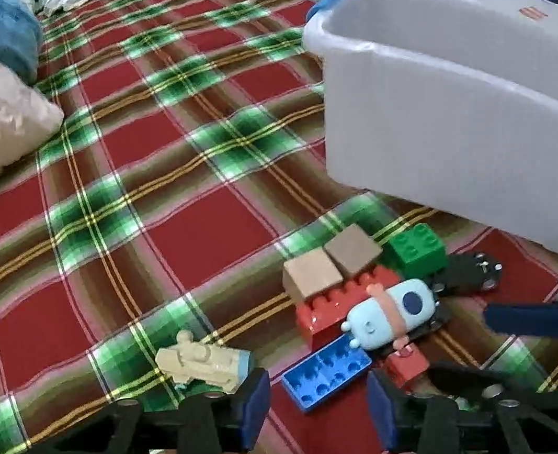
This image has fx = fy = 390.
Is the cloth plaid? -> Yes, it is plaid.
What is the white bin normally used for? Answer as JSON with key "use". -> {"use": "holding or storing items"}
camera to the blue brick at [326, 378] distance pls -> 21.2 centimetres
Quick one: the plaid bed at [120, 232] or point [463, 68], which is farther out from the camera? -> The plaid bed at [120, 232]
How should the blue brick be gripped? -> Pinch it by opposite sides.
What is the distance between the camera and the point at [391, 313]? -> 22.4 centimetres
